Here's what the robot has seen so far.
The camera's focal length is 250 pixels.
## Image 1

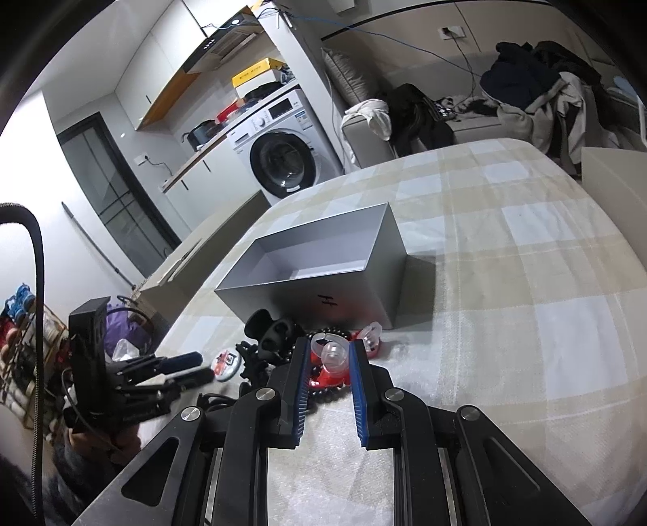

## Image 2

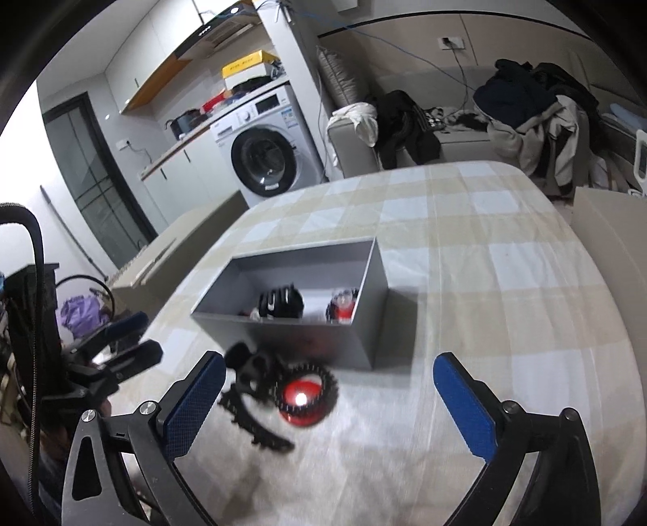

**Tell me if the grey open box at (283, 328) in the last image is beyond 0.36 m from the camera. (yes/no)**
no

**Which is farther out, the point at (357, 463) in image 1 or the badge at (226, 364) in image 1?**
badge at (226, 364) in image 1

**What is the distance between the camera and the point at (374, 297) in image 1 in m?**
0.18

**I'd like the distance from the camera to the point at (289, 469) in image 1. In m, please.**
0.14

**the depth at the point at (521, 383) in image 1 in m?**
0.11

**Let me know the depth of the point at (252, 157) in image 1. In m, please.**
1.42

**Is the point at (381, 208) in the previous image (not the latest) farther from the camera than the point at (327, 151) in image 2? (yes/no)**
no

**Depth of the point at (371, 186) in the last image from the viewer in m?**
0.48

